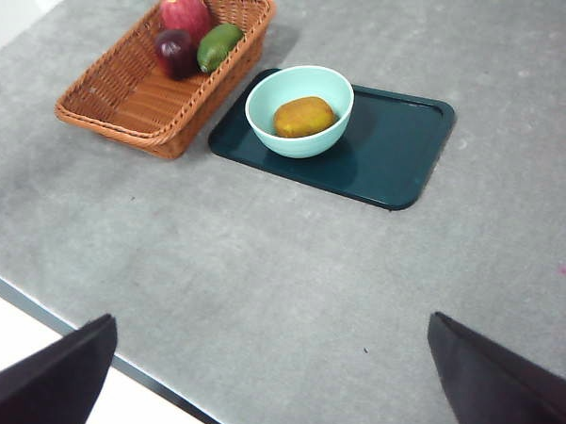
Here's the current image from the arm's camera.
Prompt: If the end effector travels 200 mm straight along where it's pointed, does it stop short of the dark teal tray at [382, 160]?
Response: Yes

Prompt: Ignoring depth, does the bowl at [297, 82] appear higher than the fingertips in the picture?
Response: Yes

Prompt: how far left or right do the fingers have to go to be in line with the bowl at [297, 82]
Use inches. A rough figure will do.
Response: Right: 1 in

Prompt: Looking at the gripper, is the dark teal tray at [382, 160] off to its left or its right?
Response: Right

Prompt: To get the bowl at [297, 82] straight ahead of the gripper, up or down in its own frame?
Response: Up

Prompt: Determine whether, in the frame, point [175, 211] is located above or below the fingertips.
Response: Above

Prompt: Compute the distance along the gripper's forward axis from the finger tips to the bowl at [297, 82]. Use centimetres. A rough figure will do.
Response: 43 cm

